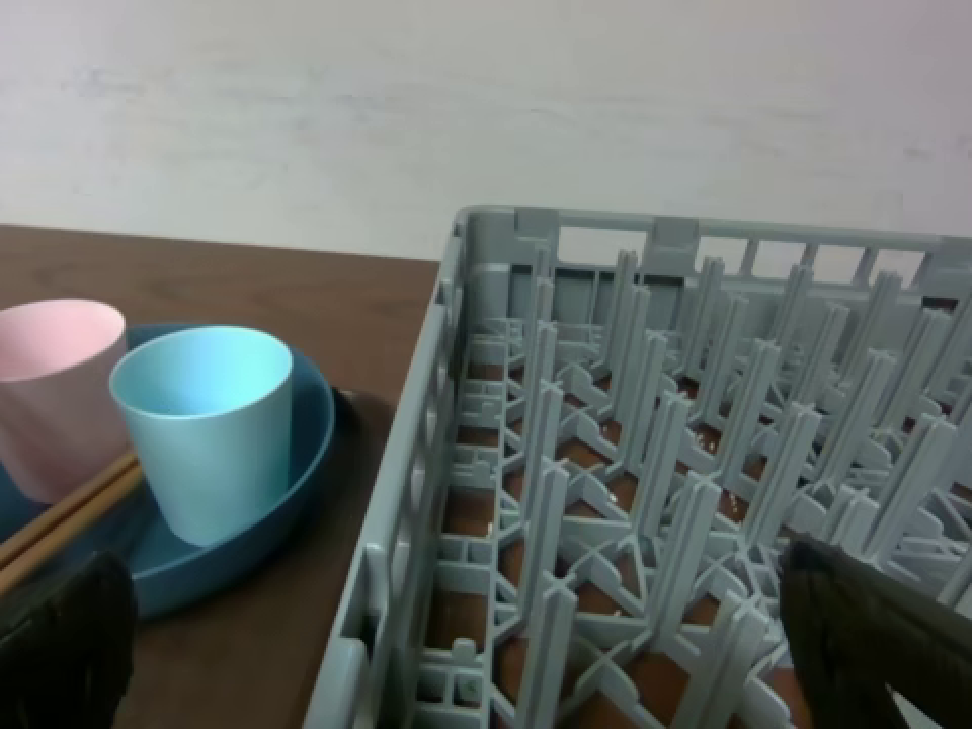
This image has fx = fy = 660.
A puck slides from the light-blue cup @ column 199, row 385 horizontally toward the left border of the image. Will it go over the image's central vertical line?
No.
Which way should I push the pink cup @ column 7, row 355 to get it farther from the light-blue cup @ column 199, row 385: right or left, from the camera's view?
Left.
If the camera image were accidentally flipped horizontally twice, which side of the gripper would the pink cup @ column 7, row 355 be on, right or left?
Left.
